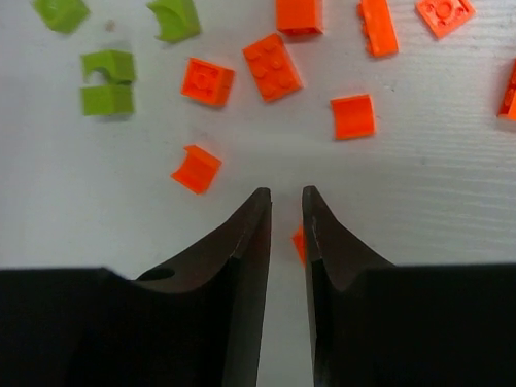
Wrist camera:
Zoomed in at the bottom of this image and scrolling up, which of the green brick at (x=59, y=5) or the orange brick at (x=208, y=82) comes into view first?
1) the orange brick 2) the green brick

1)

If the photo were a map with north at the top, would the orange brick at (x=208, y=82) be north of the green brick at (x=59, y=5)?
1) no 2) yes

1)

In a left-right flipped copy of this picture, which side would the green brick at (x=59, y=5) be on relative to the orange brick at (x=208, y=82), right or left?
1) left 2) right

2)

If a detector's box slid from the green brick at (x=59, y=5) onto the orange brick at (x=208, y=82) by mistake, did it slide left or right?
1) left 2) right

2)

